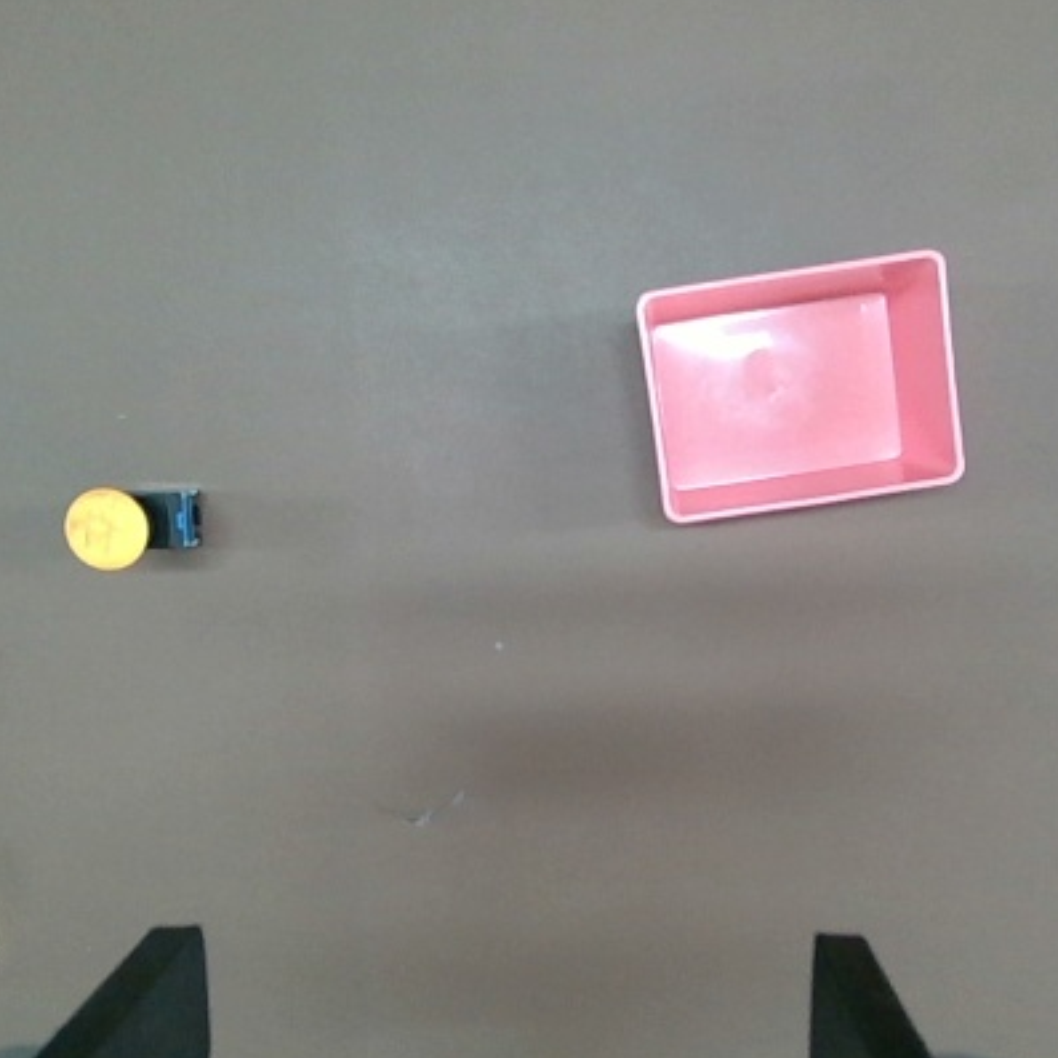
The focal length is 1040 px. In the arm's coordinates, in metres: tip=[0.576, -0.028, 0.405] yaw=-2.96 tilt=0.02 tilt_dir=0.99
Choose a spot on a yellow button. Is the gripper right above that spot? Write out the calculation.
Yellow button: at (105, 521)
Going straight down, the gripper lands at: (569, 599)
Error right in the image: about -0.216 m
Error up in the image: about 0.051 m
Image right, in the arm's axes = (cos(yaw), sin(yaw)) = (cos(-2.96), sin(-2.96)) = (-0.984, -0.181)
Image up, in the arm's axes = (-sin(yaw), cos(yaw)) = (0.181, -0.984)
Move = error right * image right + error up * image up = -0.216 * (-0.984, -0.181) + 0.051 * (0.181, -0.984) = (0.222, -0.011) m
Target = tip + move = (0.576, -0.028) + (0.222, -0.011) = (0.798, -0.039) m
Length of the move = sqrt(0.222^2 + (-0.011)^2) = 0.222 m
Lined up (within 0.02 m)? 0.222 >= 0.02, so no
